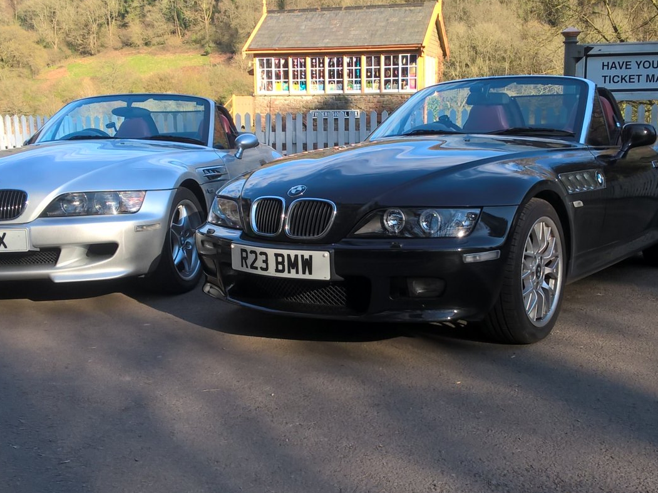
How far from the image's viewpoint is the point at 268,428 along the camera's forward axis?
296cm

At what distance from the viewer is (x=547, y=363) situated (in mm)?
3689

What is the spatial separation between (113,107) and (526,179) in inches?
164

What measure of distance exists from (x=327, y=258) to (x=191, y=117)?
3.41 meters

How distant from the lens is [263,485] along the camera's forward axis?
2.48 meters

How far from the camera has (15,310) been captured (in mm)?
4993

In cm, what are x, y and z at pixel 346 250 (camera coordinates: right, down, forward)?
(8, 2, 359)

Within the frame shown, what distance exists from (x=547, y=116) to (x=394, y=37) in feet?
120

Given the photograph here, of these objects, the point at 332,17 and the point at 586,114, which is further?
the point at 332,17

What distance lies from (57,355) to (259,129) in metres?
9.16

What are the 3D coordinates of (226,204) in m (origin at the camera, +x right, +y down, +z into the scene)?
(-0.56, -0.23, 4.31)

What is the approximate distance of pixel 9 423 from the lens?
120 inches

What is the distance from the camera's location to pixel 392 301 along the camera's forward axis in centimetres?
359

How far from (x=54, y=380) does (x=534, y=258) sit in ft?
7.90

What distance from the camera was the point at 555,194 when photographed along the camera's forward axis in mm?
4073

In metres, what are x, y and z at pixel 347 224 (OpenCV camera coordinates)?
(0.09, -0.10, 3.65)

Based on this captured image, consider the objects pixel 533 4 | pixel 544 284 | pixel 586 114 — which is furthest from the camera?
pixel 533 4

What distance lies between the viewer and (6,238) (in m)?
4.59

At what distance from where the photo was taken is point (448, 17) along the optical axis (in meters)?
57.1

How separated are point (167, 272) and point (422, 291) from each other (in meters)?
2.19

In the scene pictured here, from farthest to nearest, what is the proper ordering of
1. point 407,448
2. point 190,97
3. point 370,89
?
point 370,89 > point 190,97 > point 407,448

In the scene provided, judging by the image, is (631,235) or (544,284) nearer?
(544,284)
